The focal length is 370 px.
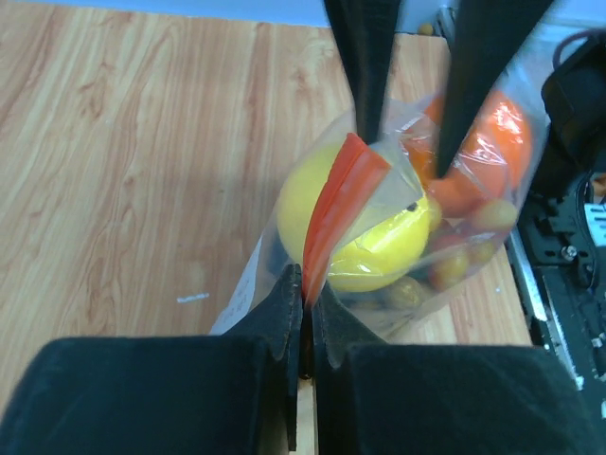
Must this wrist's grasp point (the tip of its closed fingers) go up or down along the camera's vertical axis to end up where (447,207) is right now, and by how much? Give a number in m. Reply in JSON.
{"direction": "up", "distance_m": 0.031}

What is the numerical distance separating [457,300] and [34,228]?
1.261ft

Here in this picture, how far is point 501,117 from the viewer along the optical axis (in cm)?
21.1

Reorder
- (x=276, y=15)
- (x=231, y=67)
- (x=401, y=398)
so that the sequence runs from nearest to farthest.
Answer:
(x=401, y=398) < (x=231, y=67) < (x=276, y=15)

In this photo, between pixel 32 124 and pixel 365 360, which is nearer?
pixel 365 360

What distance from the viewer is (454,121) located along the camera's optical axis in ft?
0.420

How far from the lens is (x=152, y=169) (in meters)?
0.365

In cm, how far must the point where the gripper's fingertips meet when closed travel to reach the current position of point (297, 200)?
4.2

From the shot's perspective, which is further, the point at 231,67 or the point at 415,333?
the point at 231,67

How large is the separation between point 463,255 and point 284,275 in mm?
116

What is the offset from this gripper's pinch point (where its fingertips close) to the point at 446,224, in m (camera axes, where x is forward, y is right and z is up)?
(0.039, 0.071, 0.022)

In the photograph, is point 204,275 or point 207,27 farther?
point 207,27

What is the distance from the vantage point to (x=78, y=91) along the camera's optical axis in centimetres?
40.2

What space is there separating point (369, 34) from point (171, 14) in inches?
18.63

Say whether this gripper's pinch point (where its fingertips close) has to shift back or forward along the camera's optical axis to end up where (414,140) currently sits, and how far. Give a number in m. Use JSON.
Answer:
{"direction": "forward", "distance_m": 0.032}

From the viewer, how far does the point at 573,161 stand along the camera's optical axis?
33.3cm

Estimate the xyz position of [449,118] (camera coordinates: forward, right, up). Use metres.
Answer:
(0.130, 0.049, 0.040)

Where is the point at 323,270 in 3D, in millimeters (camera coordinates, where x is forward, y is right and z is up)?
(115, 4, -12)

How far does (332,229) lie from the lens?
0.371ft

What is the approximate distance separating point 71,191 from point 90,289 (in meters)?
0.104

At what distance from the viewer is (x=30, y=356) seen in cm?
27.7

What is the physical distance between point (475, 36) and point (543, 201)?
0.332 meters

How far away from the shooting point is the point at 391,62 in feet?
0.382

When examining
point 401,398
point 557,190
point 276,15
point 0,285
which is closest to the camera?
point 401,398

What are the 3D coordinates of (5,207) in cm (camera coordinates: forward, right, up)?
(33.0, -27.5, 2.1)

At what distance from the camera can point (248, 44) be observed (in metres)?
0.467

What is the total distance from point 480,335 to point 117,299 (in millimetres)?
311
